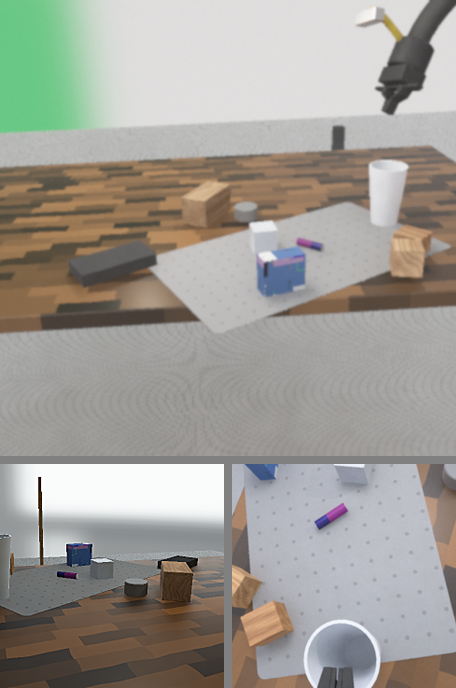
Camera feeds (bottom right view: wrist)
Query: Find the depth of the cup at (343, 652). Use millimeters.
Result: 344 millimeters
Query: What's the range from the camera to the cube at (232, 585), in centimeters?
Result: 36.2 centimeters
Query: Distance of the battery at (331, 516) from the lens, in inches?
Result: 15.2 inches
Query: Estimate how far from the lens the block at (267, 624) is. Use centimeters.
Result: 35.0 centimeters
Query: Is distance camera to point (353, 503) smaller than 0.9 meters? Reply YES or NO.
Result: YES
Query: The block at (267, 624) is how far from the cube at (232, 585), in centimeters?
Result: 7.0 centimeters
